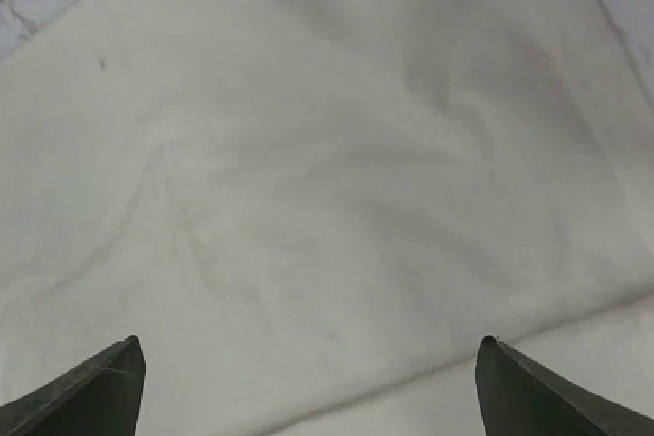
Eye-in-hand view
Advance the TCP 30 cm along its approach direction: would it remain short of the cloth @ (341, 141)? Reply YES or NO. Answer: NO
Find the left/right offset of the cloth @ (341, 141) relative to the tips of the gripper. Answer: Right by 1.4 cm
